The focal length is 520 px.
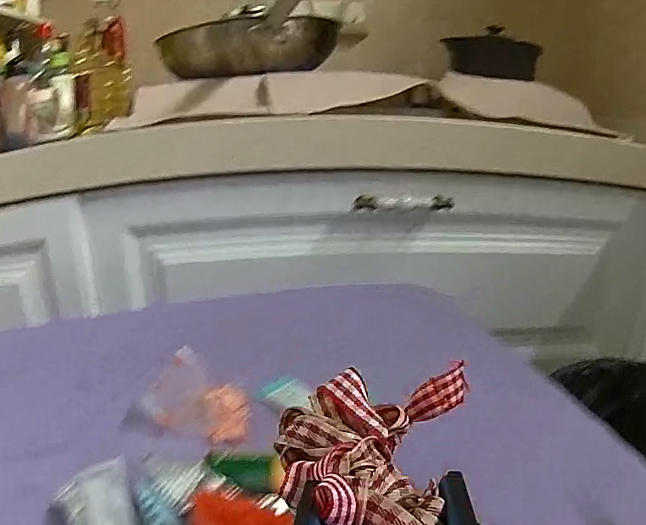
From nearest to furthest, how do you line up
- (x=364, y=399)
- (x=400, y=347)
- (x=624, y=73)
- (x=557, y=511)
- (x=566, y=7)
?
1. (x=364, y=399)
2. (x=557, y=511)
3. (x=400, y=347)
4. (x=624, y=73)
5. (x=566, y=7)

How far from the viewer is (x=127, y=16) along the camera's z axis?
3.334ft

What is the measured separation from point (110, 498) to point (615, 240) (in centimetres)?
69.7

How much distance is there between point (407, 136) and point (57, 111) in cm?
51.1

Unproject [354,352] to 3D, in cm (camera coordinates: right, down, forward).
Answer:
(2.4, 6.8, 38.7)

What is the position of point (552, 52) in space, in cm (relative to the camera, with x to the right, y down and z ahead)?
(52.4, -53.1, 109.4)

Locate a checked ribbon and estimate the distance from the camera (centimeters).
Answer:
(365, 475), 11.0 centimeters

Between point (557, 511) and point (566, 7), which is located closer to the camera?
point (557, 511)

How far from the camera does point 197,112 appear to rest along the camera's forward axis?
68.9 cm

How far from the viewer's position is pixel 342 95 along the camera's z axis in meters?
0.637

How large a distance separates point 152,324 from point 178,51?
0.509 meters

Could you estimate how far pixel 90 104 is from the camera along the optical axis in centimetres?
82.2

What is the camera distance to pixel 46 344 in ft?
1.398

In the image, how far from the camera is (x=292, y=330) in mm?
429

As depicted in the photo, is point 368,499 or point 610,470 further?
point 610,470

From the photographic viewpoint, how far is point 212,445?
10.98 inches

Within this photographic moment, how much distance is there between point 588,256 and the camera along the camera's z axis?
66.1 cm

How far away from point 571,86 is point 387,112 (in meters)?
0.727
